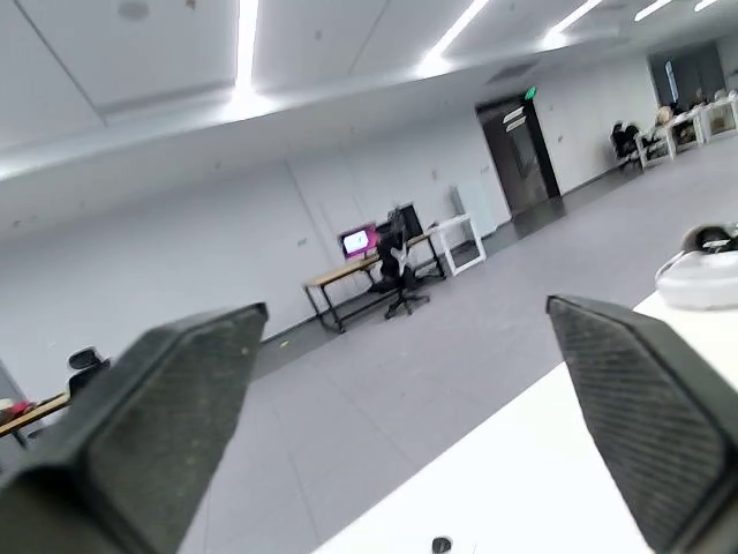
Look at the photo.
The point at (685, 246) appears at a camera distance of 0.715 m.
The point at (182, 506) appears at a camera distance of 0.061 m.
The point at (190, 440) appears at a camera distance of 0.063 m.
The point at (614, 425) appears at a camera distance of 0.071 m.
